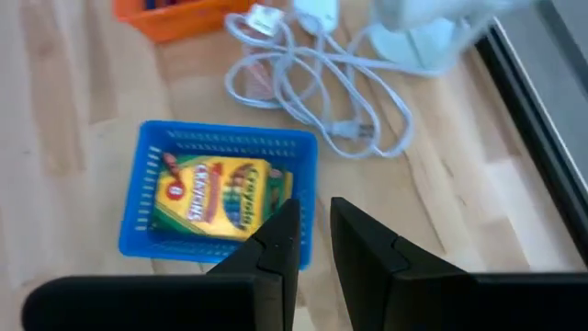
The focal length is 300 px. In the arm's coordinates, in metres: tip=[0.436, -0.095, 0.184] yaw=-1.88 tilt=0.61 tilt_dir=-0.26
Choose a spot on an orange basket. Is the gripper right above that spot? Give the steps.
Orange basket: at (168, 23)
Where the gripper would land: (310, 232)
Error right in the image: about -0.143 m
Error up in the image: about 0.206 m
Image right, in the arm's axes = (cos(yaw), sin(yaw)) = (cos(-1.88), sin(-1.88)) = (-0.304, -0.953)
Image up, in the arm's axes = (-sin(yaw), cos(yaw)) = (0.953, -0.304)
Move = error right * image right + error up * image up = -0.143 * (-0.304, -0.953) + 0.206 * (0.953, -0.304) = (0.240, 0.074) m
Goal = tip + move = (0.436, -0.095) + (0.240, 0.074) = (0.676, -0.021) m
Distance to move = sqrt(0.240^2 + 0.074^2) = 0.251 m
Lined up (within 0.02 m)? 0.251 >= 0.02, so no
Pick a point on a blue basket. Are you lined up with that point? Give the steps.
Blue basket: at (285, 146)
Where the gripper would land: (310, 232)
Error right in the image: about -0.022 m
Error up in the image: about 0.073 m
Image right, in the arm's axes = (cos(yaw), sin(yaw)) = (cos(-1.88), sin(-1.88)) = (-0.304, -0.953)
Image up, in the arm's axes = (-sin(yaw), cos(yaw)) = (0.953, -0.304)
Move = error right * image right + error up * image up = -0.022 * (-0.304, -0.953) + 0.073 * (0.953, -0.304) = (0.076, -0.001) m
Goal = tip + move = (0.436, -0.095) + (0.076, -0.001) = (0.512, -0.096) m
Distance to move = sqrt(0.076^2 + (-0.001)^2) = 0.076 m
Lined up (within 0.02 m)? 0.076 >= 0.02, so no
